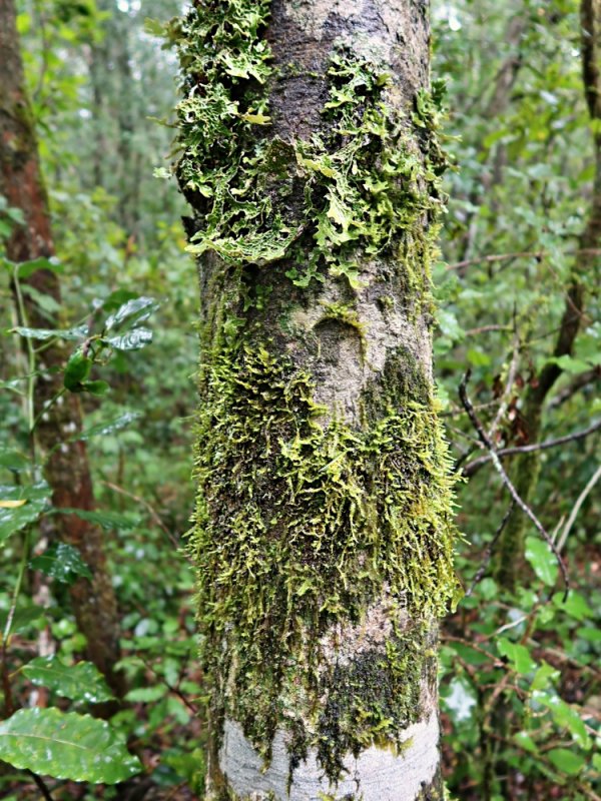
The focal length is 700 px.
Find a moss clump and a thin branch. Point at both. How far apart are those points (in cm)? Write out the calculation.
Moss clump: at (309, 537), depth ≈ 42.4 cm
Thin branch: at (509, 483), depth ≈ 61.0 cm
Gap in the image plane ≈ 17.8 cm
Depth gap = 61.0 - 42.4 = 18.6 cm
Straight-line distance = √(gap in the image plane² + depth gap²) = √(17.8² + 18.6²) = 25.7 cm
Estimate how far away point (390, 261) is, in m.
0.445
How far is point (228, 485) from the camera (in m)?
0.446
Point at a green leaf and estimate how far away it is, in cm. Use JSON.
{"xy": [69, 679], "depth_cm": 62.2}
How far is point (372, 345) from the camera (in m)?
0.438
